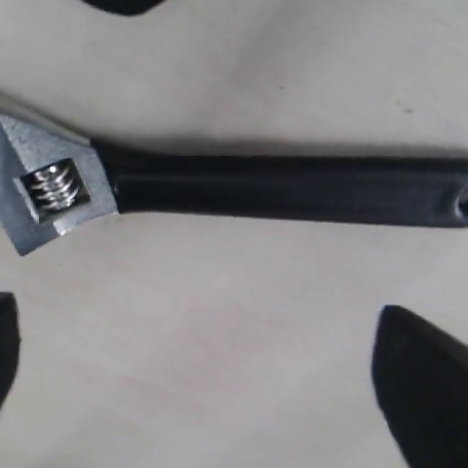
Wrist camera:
<question>please estimate depth for the wrench at pixel column 198, row 179
Report lengths in inches.</question>
<answer>6</answer>
<question>Need the vertical delta between the gripper's pointing axis and the wrench at pixel column 198, row 179 in tool coordinates. Report lengths in inches. Use signs: + is up.</question>
<answer>1</answer>
